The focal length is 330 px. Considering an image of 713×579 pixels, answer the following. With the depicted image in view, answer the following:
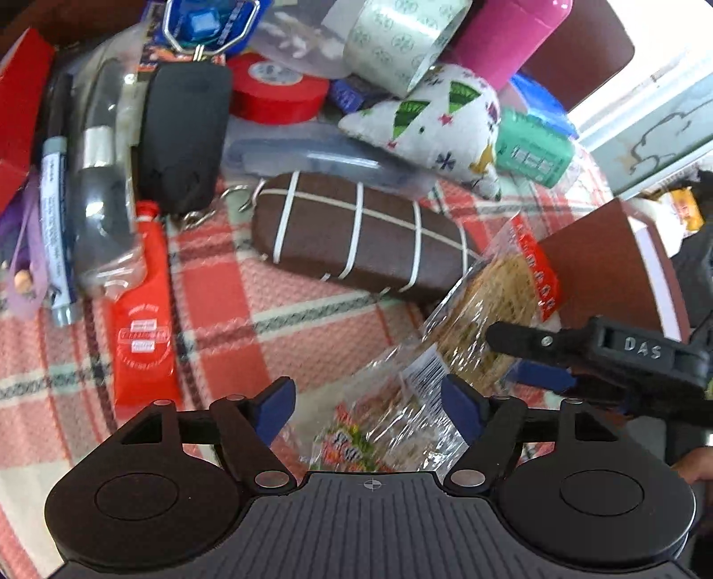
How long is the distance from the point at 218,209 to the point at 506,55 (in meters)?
0.270

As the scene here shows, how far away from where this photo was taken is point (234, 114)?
16.3 centimetres

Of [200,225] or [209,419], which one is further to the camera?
[200,225]

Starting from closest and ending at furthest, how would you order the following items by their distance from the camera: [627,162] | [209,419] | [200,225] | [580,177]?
[209,419] → [200,225] → [580,177] → [627,162]

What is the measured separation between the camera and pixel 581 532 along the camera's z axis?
0.039 m

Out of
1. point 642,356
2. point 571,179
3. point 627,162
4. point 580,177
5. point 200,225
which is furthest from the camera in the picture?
point 627,162

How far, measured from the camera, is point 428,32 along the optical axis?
13.3 centimetres

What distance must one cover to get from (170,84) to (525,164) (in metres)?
0.289

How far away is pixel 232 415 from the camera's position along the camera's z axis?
0.276ft

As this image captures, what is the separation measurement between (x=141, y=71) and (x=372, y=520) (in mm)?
205

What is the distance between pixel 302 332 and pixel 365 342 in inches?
1.53

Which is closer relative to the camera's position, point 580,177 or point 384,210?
point 384,210

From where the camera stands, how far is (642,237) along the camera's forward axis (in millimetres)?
289

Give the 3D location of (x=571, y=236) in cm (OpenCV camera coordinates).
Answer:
(19.4, -6.3, 27.5)

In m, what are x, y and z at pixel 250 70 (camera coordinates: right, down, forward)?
(-0.074, -0.144, 0.160)

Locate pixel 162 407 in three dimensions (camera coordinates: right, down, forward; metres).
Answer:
(-0.061, 0.031, 0.081)

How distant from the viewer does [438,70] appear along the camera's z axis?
0.207 meters

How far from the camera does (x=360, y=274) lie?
0.185 meters

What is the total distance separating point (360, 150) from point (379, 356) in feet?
0.436

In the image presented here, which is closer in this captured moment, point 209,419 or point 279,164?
point 209,419

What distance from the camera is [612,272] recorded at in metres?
0.238

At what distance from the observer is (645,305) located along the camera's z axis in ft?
0.685

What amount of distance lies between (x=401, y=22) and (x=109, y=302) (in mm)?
213
